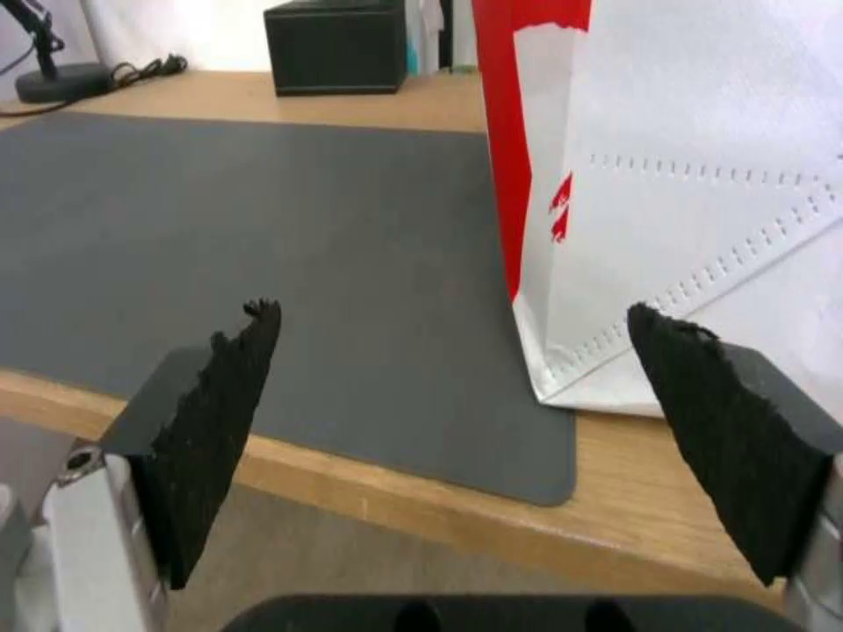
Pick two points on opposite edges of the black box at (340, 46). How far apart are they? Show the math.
Actual size: about 21.5 cm
Edge pixels: (268, 48), (405, 45)
Size in pixels = sqrt((405 - 268)^2 + (48 - 45)^2) = 137 px
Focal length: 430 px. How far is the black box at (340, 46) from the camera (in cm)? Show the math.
Depth = focal length * actual size / size in pixels = 430 * 21.5 / 137 = 67.5 cm
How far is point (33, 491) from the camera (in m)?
1.070
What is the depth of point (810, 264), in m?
0.164
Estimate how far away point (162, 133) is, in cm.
58.8
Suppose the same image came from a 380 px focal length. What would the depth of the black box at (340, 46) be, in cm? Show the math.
Depth = focal length * actual size / size in pixels = 380 * 21.5 / 137 = 59.6 cm
